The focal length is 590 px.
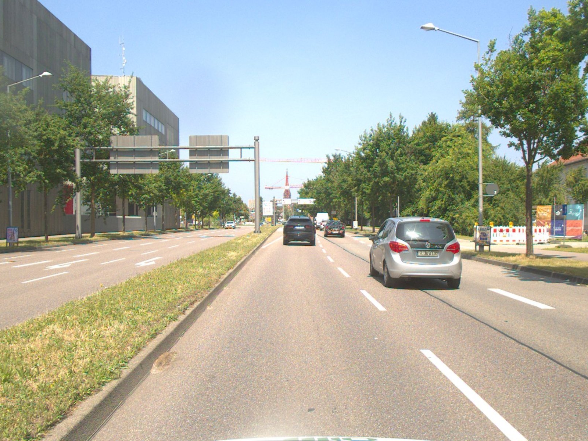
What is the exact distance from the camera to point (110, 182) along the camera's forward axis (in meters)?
61.7

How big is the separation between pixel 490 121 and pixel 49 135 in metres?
30.3

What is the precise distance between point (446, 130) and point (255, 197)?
29859 mm

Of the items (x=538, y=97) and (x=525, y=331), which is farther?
(x=538, y=97)

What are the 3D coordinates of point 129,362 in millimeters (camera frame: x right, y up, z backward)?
(-1505, -1239, -5462)

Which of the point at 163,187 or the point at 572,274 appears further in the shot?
the point at 163,187

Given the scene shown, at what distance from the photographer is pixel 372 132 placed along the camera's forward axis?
170ft

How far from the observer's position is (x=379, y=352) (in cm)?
691

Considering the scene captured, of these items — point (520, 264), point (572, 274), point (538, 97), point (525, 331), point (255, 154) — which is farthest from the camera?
point (255, 154)

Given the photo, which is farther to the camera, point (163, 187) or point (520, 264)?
point (163, 187)

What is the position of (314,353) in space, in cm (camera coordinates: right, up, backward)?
(24, -146, -684)

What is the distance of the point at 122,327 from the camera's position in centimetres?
693

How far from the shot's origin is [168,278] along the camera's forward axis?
12.3 m

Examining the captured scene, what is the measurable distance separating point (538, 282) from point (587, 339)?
7703mm

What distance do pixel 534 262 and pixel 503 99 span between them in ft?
22.0

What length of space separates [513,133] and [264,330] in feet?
63.0

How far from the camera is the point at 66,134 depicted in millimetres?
40093

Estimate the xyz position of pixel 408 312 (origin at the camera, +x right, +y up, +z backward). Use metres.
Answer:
(1.90, -1.45, -9.86)

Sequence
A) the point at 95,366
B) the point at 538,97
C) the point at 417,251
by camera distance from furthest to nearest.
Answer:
the point at 538,97, the point at 417,251, the point at 95,366

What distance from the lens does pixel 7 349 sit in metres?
5.63

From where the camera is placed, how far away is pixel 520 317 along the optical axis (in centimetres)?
937

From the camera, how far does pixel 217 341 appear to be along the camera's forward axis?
736cm

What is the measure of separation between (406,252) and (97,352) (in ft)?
27.6
